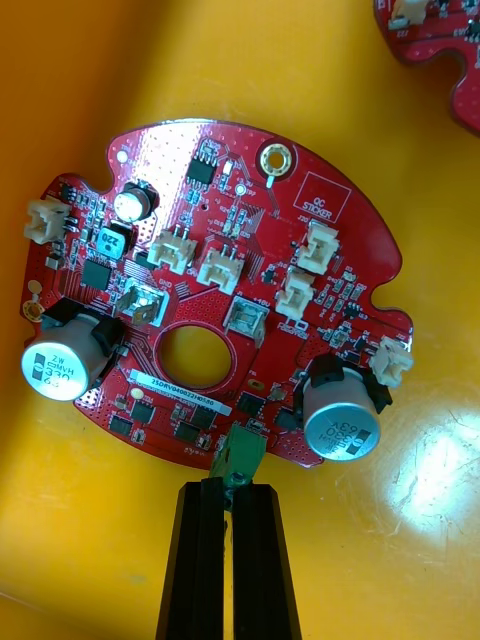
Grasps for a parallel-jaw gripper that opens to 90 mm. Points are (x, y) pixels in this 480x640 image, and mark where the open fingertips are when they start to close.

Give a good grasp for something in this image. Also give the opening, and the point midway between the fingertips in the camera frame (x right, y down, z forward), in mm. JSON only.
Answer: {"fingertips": [[10, 279], [138, 396]], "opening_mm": 42, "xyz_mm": [-38, 8, 97]}

